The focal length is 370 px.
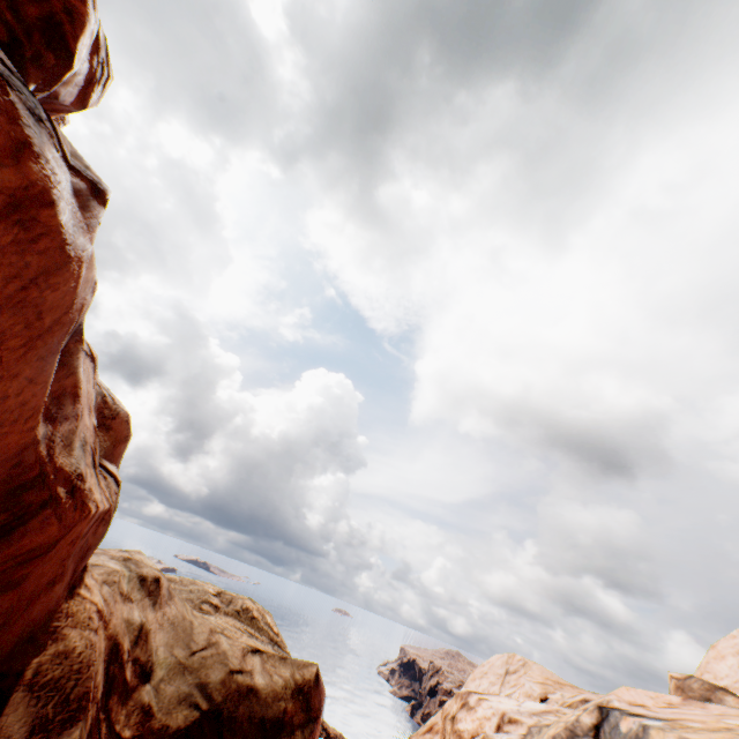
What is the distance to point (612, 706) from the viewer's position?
18922 millimetres

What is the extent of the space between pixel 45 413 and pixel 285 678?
8.40 meters

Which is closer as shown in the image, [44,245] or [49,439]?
[44,245]

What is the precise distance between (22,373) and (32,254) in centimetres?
136

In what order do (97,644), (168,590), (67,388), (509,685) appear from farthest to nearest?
1. (509,685)
2. (168,590)
3. (97,644)
4. (67,388)

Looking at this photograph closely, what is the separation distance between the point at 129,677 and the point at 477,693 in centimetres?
3146

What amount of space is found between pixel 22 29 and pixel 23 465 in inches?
181

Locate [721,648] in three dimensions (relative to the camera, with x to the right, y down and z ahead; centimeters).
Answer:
(3443, 2731, 3619)

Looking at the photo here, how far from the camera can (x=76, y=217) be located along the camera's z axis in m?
4.02

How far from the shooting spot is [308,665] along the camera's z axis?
9719 mm

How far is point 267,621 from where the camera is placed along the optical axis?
13.2 meters

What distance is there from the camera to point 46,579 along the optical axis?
509 cm

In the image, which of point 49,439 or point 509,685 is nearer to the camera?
point 49,439

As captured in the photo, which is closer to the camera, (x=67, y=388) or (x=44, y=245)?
(x=44, y=245)

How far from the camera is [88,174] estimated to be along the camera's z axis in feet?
14.7

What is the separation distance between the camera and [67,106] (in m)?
5.67

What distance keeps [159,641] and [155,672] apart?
0.83 metres

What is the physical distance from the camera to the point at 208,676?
8.09m

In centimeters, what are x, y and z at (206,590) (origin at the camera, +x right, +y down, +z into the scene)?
(-586, 793, 1325)

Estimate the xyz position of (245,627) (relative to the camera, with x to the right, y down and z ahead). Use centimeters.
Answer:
(-409, 851, 1219)

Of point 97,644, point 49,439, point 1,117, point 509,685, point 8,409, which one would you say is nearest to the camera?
point 1,117

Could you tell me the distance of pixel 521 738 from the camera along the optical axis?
882 inches

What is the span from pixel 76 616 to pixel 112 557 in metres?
4.83
